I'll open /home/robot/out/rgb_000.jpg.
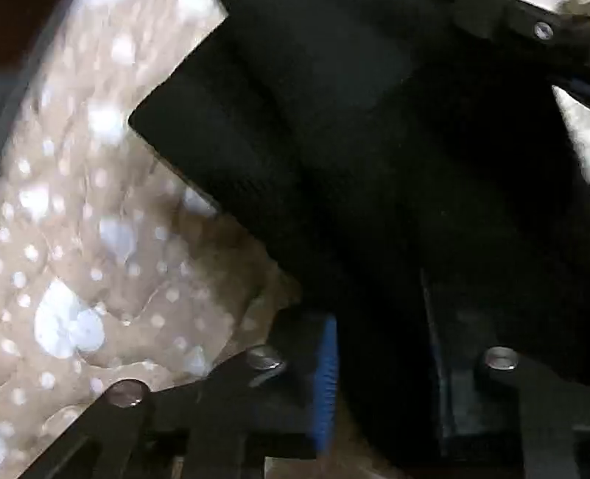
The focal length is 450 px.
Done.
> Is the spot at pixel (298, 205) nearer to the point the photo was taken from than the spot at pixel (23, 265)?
no
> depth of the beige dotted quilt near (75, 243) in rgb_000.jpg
109 mm
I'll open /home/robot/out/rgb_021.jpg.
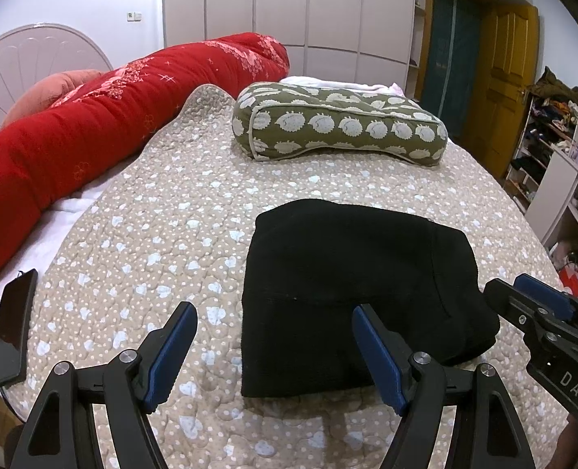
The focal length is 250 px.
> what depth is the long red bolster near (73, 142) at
272 mm
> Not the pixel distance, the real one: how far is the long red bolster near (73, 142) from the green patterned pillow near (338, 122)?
436 mm
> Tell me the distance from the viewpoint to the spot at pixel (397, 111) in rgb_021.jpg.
405 mm
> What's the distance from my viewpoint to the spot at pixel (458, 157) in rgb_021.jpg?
527 mm
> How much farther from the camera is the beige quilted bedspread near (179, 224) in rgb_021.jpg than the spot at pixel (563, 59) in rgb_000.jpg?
175 mm
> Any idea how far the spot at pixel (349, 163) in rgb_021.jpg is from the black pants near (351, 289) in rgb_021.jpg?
296 mm
